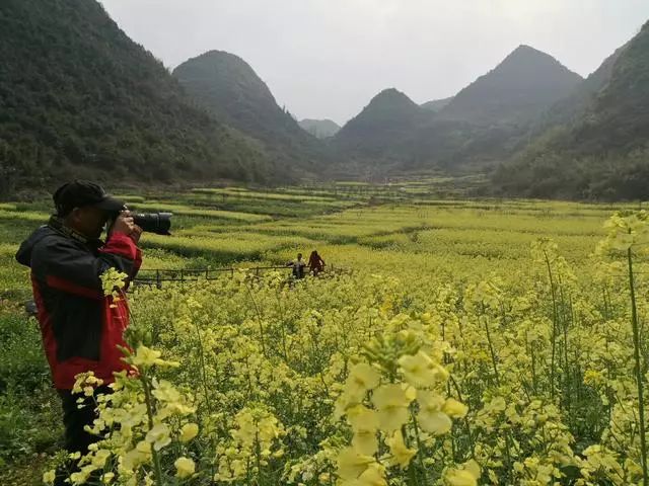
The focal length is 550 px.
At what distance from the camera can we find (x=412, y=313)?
1.87m

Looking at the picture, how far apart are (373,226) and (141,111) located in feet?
164

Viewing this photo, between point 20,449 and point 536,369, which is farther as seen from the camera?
point 20,449

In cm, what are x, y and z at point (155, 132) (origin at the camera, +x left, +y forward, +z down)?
(2155, 7000, -1417)

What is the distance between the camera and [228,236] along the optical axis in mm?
26797

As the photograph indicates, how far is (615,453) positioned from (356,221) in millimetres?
33489

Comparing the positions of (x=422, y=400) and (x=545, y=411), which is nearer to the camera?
(x=422, y=400)

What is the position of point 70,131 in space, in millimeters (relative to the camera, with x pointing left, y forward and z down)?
(26729, 57719, -11791)

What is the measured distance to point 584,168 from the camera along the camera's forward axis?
65062 mm

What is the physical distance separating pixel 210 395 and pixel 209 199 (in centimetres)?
4295

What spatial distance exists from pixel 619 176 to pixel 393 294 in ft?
205

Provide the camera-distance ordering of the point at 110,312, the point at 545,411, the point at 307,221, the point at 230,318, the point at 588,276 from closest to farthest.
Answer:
the point at 545,411 → the point at 110,312 → the point at 230,318 → the point at 588,276 → the point at 307,221

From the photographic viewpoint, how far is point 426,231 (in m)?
30.5

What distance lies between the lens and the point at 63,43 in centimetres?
6988

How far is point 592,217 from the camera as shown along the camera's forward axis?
35.9 meters

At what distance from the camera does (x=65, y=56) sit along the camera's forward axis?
225 ft

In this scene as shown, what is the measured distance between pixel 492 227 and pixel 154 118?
180ft

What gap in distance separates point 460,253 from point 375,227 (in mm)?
8904

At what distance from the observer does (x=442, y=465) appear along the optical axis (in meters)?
2.42

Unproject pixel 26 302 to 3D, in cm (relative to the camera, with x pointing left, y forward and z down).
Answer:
(625, 1152, 125)

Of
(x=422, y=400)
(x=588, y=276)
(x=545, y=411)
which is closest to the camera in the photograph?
(x=422, y=400)

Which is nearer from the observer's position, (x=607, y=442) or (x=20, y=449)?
(x=607, y=442)

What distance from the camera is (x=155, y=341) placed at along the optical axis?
8766 mm
